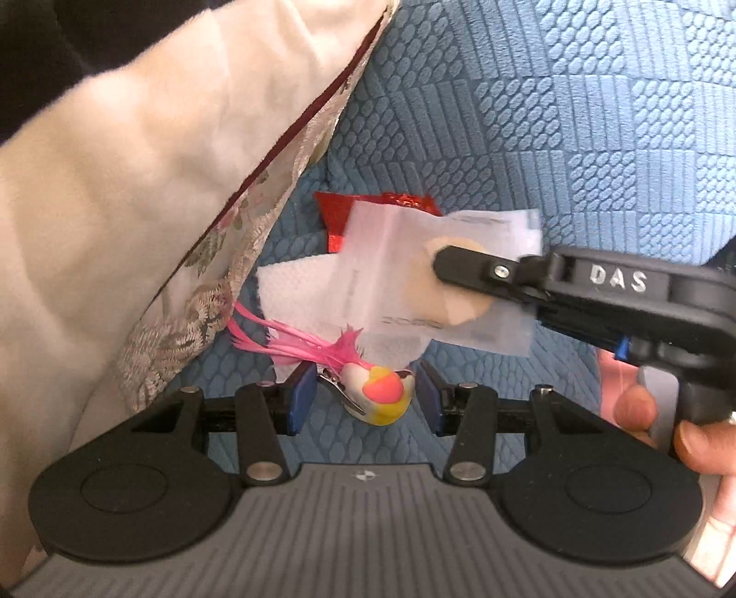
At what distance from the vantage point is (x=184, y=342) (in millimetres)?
160

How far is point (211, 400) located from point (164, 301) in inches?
2.57

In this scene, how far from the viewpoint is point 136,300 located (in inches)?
3.47

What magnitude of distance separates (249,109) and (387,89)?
0.140 m

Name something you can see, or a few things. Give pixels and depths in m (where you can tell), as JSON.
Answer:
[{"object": "blue sofa", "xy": [552, 115], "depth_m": 0.198}, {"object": "clear plastic packet", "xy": [414, 280]}, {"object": "red foil wrapper", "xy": [340, 216]}, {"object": "beige cushion", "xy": [138, 184], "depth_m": 0.072}, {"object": "small toy bird", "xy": [380, 391], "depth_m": 0.136}, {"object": "white paper towel", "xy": [294, 284], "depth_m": 0.206}]

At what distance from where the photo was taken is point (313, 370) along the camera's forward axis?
13.4 centimetres

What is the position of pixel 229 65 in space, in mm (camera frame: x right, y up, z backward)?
(-45, 74, -89)

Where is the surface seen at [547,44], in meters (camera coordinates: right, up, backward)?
(0.120, 0.163, -0.162)

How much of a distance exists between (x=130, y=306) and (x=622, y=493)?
13.2 centimetres

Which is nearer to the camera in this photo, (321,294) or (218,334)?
(218,334)

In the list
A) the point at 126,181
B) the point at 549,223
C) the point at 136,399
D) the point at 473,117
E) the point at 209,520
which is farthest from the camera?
the point at 549,223

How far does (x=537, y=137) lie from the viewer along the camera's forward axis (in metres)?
0.216

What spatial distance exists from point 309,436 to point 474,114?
0.781ft

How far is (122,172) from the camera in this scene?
0.216 ft

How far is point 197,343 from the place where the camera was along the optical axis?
6.54 inches

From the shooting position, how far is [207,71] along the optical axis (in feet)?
0.268

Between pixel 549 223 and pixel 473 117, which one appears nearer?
pixel 473 117

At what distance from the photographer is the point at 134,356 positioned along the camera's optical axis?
11.6 centimetres
